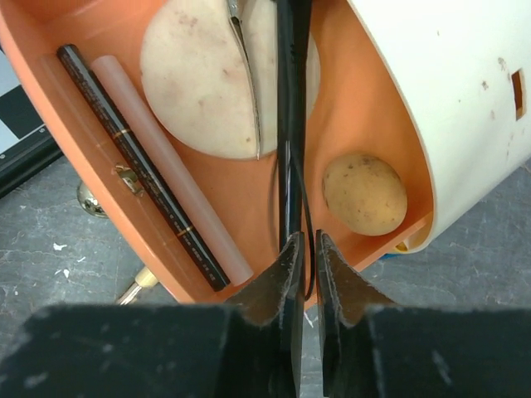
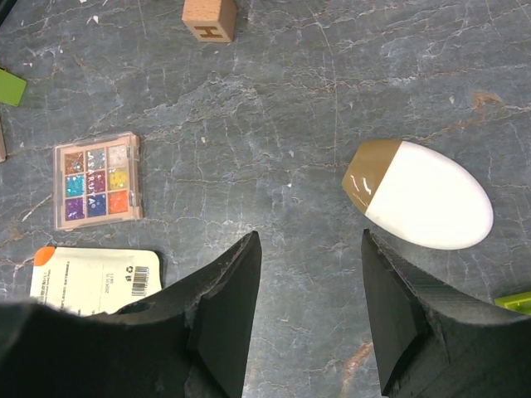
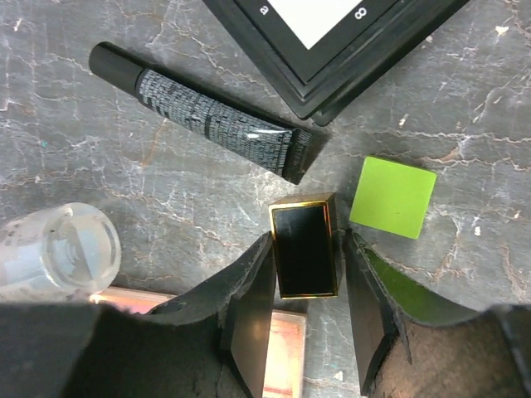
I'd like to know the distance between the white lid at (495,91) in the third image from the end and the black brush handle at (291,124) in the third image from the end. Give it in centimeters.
about 9.1 cm

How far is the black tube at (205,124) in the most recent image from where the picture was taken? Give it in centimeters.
about 13.8 cm

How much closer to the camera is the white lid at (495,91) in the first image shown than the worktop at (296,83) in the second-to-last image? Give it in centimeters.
12.9 cm

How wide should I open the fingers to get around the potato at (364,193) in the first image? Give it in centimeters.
about 4.8 cm

